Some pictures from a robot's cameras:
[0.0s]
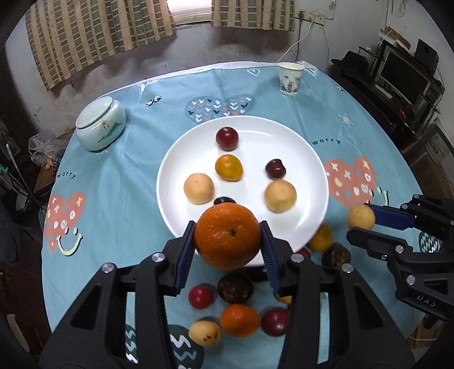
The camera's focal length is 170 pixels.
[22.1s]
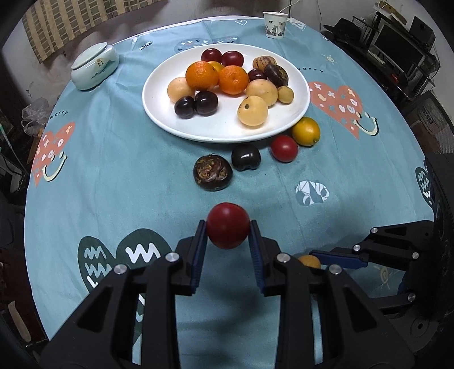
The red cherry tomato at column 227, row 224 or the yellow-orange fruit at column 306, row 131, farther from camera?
yellow-orange fruit

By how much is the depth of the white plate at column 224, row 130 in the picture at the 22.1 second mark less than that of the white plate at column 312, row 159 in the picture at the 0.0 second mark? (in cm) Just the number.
5

